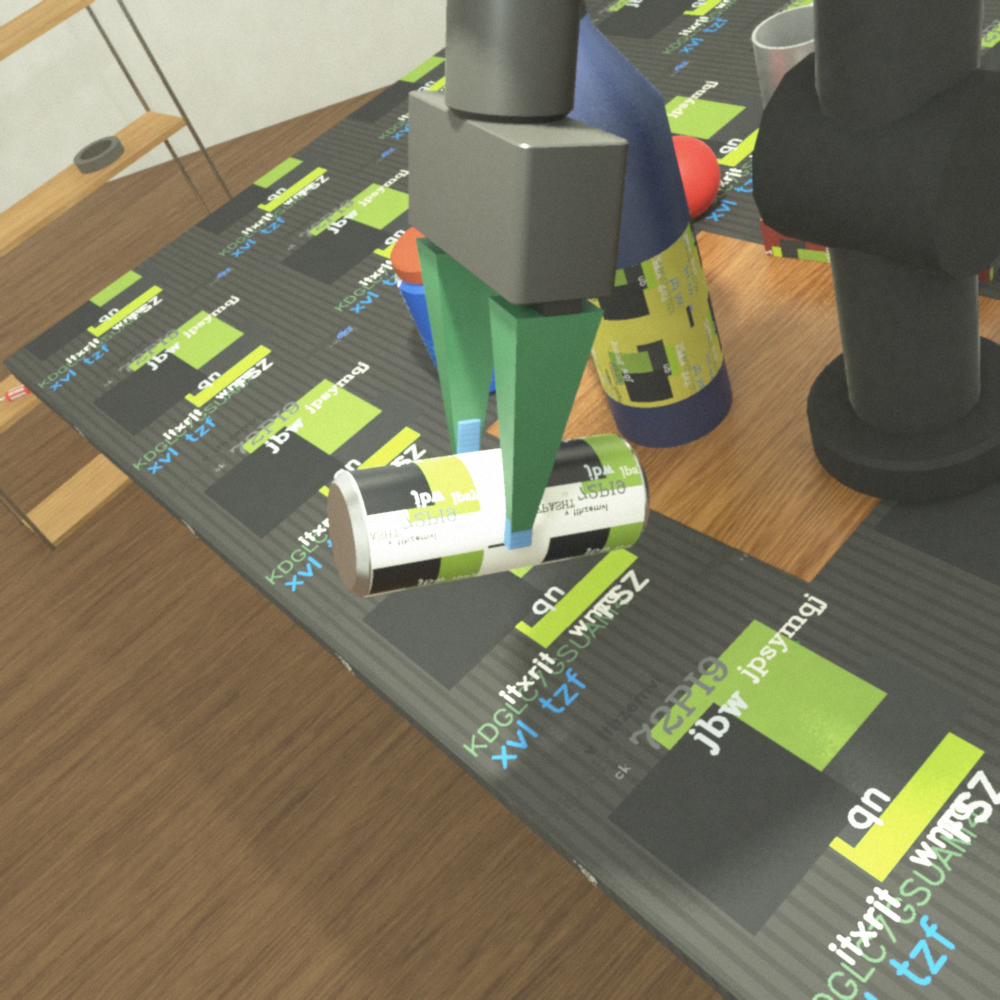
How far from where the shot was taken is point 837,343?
31.26 inches

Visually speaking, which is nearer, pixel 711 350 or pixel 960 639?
pixel 960 639

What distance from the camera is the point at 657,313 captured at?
69.6 cm

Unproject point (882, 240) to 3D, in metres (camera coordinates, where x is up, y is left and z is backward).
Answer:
(0.132, -0.195, -0.555)

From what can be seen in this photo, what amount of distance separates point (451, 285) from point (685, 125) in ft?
2.370

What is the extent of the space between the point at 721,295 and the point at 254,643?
1416mm

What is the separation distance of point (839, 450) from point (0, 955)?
166.7 centimetres

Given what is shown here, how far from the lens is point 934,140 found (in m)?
0.512

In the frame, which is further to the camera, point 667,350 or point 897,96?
point 667,350

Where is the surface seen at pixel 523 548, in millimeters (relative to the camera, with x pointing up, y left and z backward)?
(-20, -10, -461)

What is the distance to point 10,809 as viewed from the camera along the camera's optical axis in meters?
1.971

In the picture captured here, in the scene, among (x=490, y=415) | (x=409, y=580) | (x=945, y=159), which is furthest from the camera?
(x=490, y=415)

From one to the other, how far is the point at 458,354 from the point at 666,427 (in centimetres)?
32.4

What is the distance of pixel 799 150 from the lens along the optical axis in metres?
0.565

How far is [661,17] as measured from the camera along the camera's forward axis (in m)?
1.275

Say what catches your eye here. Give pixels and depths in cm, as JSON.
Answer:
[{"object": "can", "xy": [467, 515], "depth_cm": 44.6}]

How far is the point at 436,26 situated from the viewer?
358.2 cm

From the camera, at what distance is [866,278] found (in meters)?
0.597
